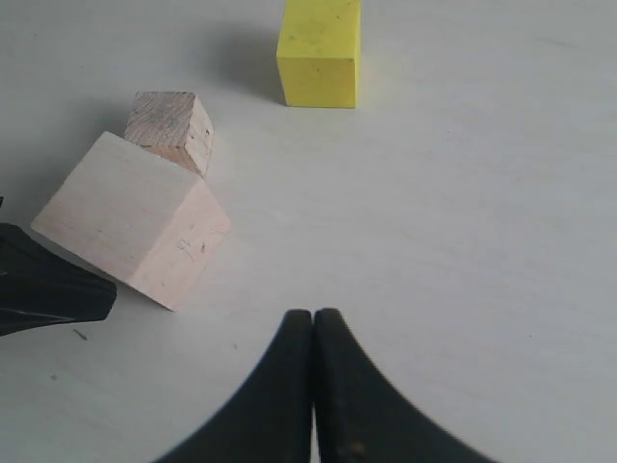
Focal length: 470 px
Q: If someone pokes the left side of the pale wooden block located at x=136, y=214 from the camera's perspective, does it slide closer or farther with respect to the yellow cube located at x=318, y=52?
(A) farther
(B) closer
A: B
Q: If the arm picks up objects in order from the left of the image to the right, which does it grab first, the yellow cube located at x=318, y=52 or the pale wooden block located at x=136, y=214?
(A) the yellow cube
(B) the pale wooden block
A: B
Q: With pixel rows counted downward from the top edge, which has the larger row number, the yellow cube located at x=318, y=52 or the pale wooden block located at x=136, y=214?
(A) the yellow cube
(B) the pale wooden block
A: B
Q: Rejecting the object shown higher in the frame, which of the pale wooden block located at x=136, y=214 or the yellow cube located at x=318, y=52 would be chosen?
(A) the pale wooden block
(B) the yellow cube
A: A
